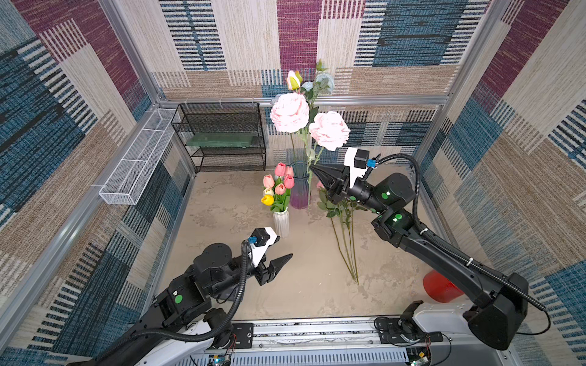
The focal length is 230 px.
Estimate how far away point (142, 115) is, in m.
0.876
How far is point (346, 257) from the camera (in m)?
0.920
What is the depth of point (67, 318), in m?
0.574
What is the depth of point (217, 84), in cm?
91.1
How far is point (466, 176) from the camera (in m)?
0.905
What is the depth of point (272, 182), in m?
0.746
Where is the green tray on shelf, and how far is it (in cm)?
(208, 139), 99.4 cm
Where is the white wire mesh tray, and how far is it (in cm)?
(131, 178), 73.1 cm
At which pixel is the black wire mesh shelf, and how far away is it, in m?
(218, 136), 1.103 m
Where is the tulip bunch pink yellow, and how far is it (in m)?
(277, 189), 0.733 m
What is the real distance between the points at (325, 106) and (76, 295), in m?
1.026
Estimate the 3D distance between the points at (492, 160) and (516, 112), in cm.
16.2
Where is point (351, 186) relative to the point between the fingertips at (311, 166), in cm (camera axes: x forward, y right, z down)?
-4.0, 8.8, 5.0
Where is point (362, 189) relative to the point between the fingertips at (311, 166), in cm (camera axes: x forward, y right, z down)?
-2.6, 11.8, 5.8
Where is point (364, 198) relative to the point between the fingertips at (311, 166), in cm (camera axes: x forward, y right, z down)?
-1.4, 12.8, 8.0
